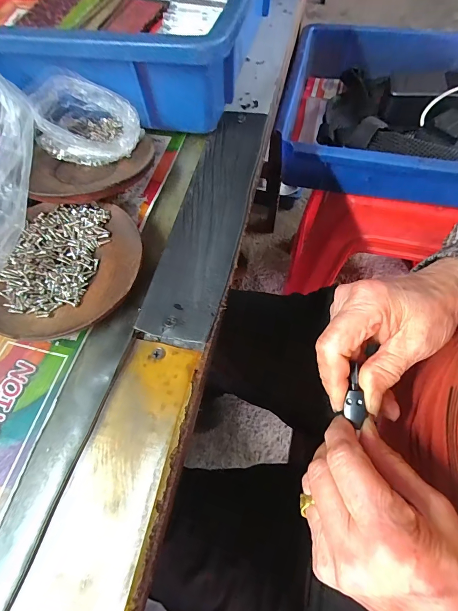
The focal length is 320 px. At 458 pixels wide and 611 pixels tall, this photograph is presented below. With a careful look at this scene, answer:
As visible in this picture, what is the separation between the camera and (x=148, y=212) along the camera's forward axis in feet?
0.845

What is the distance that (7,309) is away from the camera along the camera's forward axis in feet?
0.706

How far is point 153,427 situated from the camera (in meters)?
0.189

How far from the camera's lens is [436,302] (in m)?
0.203

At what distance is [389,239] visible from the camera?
1.578 feet

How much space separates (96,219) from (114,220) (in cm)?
1.3

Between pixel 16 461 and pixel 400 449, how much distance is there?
25.1 cm

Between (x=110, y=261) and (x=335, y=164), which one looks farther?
(x=335, y=164)

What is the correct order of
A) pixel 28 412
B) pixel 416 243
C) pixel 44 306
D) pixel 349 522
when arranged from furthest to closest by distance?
1. pixel 416 243
2. pixel 44 306
3. pixel 28 412
4. pixel 349 522

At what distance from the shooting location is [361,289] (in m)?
0.200

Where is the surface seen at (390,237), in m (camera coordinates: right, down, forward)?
(0.239, -0.101, 0.478)

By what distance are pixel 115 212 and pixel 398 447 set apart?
10.79 inches

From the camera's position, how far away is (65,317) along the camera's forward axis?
21.1 cm

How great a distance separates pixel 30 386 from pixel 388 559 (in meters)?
0.209

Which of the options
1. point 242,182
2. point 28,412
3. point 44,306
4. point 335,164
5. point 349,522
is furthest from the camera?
point 335,164

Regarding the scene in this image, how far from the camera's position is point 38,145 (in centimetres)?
28.0

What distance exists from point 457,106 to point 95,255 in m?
0.531

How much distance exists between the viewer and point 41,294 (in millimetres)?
221

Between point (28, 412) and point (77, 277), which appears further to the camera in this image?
point (77, 277)

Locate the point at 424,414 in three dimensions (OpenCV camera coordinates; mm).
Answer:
(146, 82, 242)

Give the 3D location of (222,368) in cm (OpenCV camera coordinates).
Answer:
(-0.8, 7.5, 38.1)

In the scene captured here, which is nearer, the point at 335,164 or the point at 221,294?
the point at 221,294

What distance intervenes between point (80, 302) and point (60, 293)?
0.054ft
